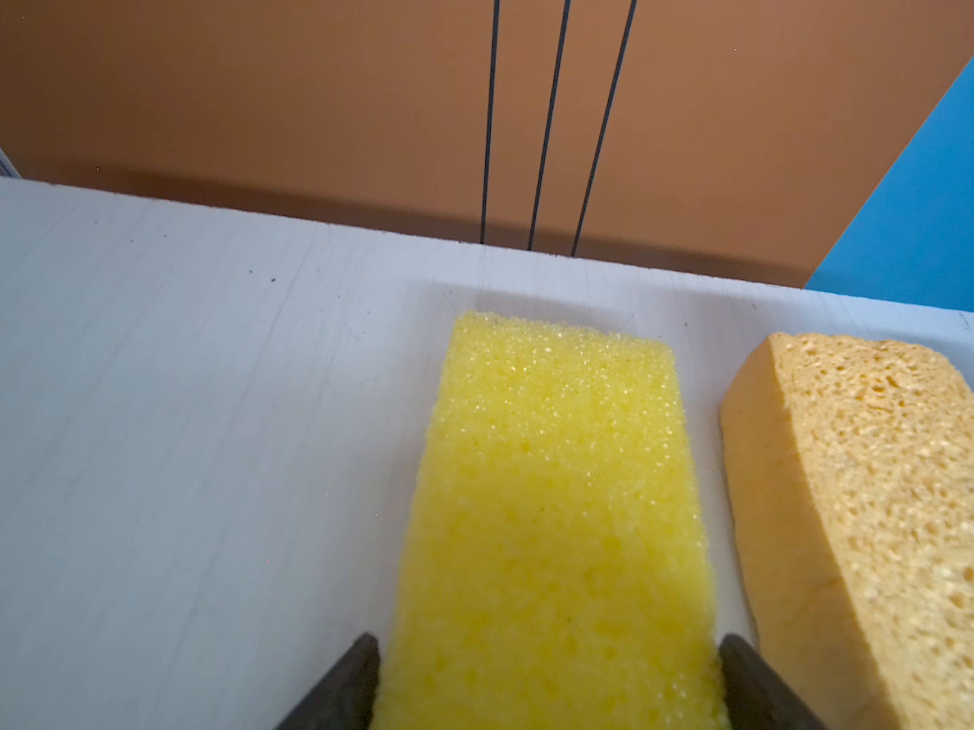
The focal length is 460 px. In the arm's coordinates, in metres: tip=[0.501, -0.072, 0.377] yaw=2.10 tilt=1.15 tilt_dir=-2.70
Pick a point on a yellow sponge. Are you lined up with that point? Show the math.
Yellow sponge: pixel (550, 531)
Where the gripper would land if lowered straight down: (546, 667)
Offset right in the image ≈ -0.001 m
Offset up in the image ≈ 0.022 m
Image right, in the arm's axes = (cos(yaw), sin(yaw)) = (cos(2.10), sin(2.10)) = (-0.505, 0.863)
Image up, in the arm's axes = (-sin(yaw), cos(yaw)) = (-0.863, -0.505)
Move = offset right × image right + offset up × image up = -0.001 × (-0.505, 0.863) + 0.022 × (-0.863, -0.505) = (-0.018, -0.012) m
Target = tip + move = (0.501, -0.072) + (-0.018, -0.012) = (0.483, -0.084) m
Length of the move = √((-0.018)² + (-0.012)²) = 0.022 m
Lined up (within 0.02 m)? 0.022 ≥ 0.02, so no
